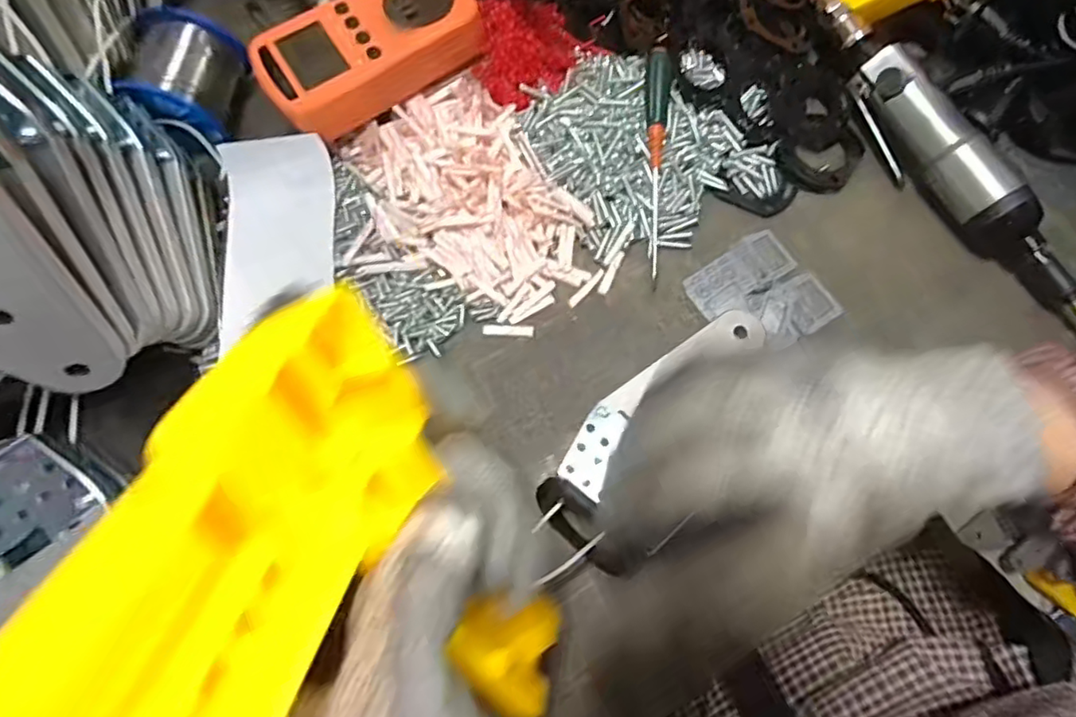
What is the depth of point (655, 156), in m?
0.37
